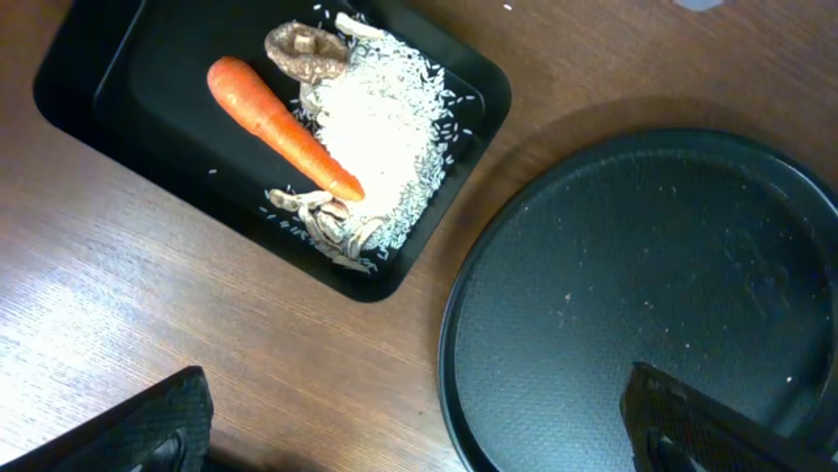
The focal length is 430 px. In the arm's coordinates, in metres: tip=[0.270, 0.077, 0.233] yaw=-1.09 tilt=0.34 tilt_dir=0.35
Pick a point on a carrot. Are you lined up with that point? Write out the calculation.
Carrot: at (242, 93)
Spot straight below the gripper: (404, 243)
Gap right in the picture ≈ -0.110 m
Gap up in the picture ≈ 0.104 m
Picture right, in the arm's axes = (cos(yaw), sin(yaw)) = (cos(-1.09), sin(-1.09)) = (0.462, -0.887)
Picture up, in the arm's axes = (-sin(yaw), cos(yaw)) = (0.887, 0.462)
Move = gap right * picture right + gap up * picture up = -0.110 * (0.462, -0.887) + 0.104 * (0.887, 0.462) = (0.041, 0.146) m
New position = tip + move = (0.270, 0.077) + (0.041, 0.146) = (0.311, 0.223) m
Distance to move = sqrt(0.041^2 + 0.146^2) = 0.152 m
Lined up (within 0.02 m)? 0.152 >= 0.02, so no
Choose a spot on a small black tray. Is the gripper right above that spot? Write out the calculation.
Small black tray: at (123, 96)
Spot straight below the gripper: (404, 243)
Gap right in the picture ≈ -0.206 m
Gap up in the picture ≈ 0.106 m
Picture right, in the arm's axes = (cos(yaw), sin(yaw)) = (cos(-1.09), sin(-1.09)) = (0.462, -0.887)
Picture up, in the arm's axes = (-sin(yaw), cos(yaw)) = (0.887, 0.462)
Move = gap right * picture right + gap up * picture up = -0.206 * (0.462, -0.887) + 0.106 * (0.887, 0.462) = (-0.001, 0.232) m
New position = tip + move = (0.270, 0.077) + (-0.001, 0.232) = (0.269, 0.309) m
Distance to move = sqrt((-0.001)^2 + 0.232^2) = 0.232 m
Lined up (within 0.02 m)? 0.232 >= 0.02, so no
